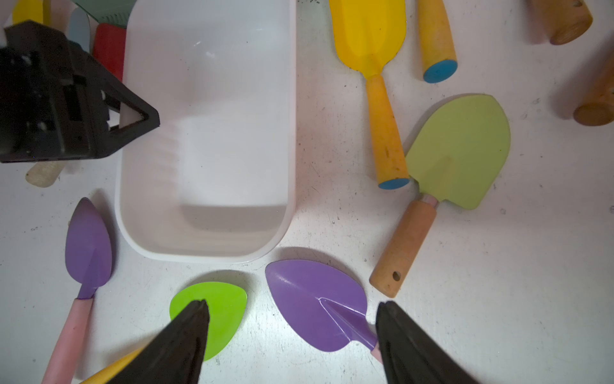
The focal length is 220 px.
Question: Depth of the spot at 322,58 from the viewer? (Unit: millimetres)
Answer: Maybe 235 millimetres.

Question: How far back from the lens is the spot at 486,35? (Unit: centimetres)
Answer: 20.8 centimetres.

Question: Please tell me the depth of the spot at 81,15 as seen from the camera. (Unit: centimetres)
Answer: The camera is 28.5 centimetres from the spot at 81,15.

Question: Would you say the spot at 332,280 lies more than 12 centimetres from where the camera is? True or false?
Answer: true

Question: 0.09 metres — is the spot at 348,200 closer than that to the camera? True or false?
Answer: false

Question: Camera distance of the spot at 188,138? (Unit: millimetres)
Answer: The depth is 255 millimetres.

